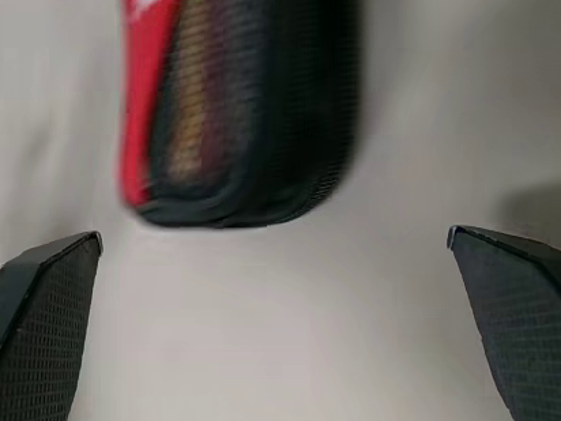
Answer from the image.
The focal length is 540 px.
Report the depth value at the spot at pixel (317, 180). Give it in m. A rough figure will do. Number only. 0.15
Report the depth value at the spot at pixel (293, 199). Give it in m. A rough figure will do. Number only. 0.15
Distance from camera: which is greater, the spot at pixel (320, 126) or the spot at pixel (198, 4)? spot at pixel (198, 4)
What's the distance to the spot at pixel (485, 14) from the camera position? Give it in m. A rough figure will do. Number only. 0.12
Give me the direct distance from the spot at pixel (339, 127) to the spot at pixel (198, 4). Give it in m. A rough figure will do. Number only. 0.06
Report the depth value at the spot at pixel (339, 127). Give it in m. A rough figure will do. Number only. 0.14
